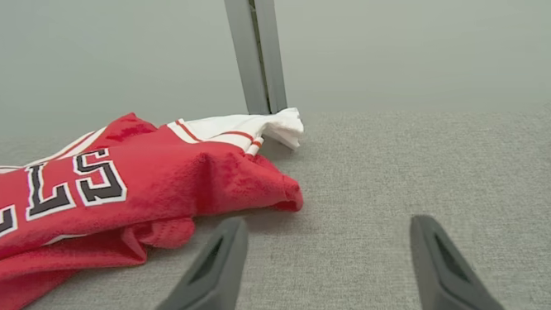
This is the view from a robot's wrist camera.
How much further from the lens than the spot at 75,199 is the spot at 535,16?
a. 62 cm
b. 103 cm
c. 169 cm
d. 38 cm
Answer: d
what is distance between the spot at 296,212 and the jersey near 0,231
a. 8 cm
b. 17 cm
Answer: b
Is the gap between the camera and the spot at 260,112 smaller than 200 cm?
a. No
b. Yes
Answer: b
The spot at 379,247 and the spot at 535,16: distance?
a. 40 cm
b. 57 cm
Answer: b
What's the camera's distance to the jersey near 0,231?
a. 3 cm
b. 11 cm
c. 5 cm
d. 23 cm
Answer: d
